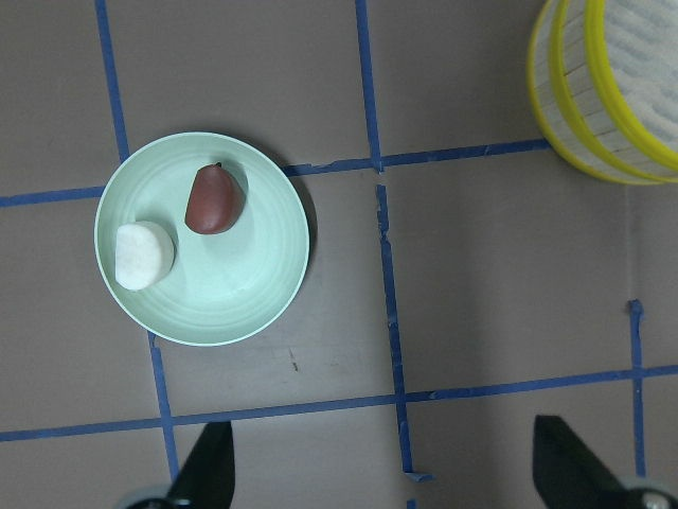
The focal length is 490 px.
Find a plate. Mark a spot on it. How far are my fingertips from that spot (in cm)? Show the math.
Where the fingertips would meet: pixel (379, 432), depth ~ 16.0 cm
Plate: pixel (234, 280), depth ~ 48.3 cm
Ahead = object depth - fingertip depth = 48.3 - 16.0 = 32.3 cm
Right of the fingertips ~ -11.8 cm
Down from the fingertips ~ -3.4 cm
Distance = sqrt(ahead**2 + right**2 + down**2) = sqrt(32.3**2 + (-11.8)**2 + (-3.4)**2) = 34.6 cm
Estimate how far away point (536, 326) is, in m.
0.49
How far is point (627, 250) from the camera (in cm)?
47.9
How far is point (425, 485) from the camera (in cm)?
51.1
